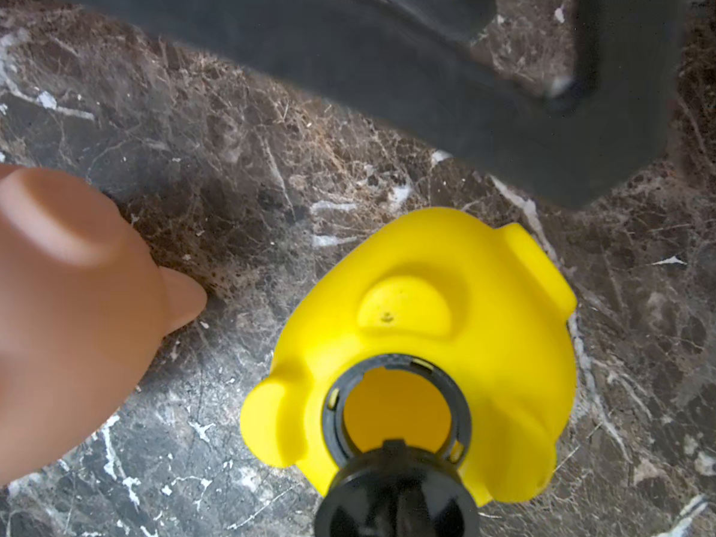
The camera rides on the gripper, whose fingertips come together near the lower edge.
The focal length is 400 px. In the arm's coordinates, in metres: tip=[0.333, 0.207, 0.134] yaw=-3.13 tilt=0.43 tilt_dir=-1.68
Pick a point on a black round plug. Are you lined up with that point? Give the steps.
Black round plug: at (340, 524)
Spot straight below the gripper: (392, 448)
Offset right in the picture ≈ -0.013 m
Offset up in the picture ≈ -0.001 m
Picture right, in the arm's axes = (cos(yaw), sin(yaw)) = (cos(-3.13), sin(-3.13)) = (-1.000, -0.012)
Picture up, in the arm's axes = (-sin(yaw), cos(yaw)) = (0.012, -1.000)
Move = offset right × picture right + offset up × picture up = -0.013 × (-1.000, -0.012) + (-0.001) × (0.012, -1.000) = (0.013, 0.001) m
Goal = tip + move = (0.333, 0.207) + (0.013, 0.001) = (0.346, 0.208) m
Distance to move = √(0.013² + 0.001²) = 0.013 m
Lined up (within 0.02 m)? 0.013 < 0.02, so yes
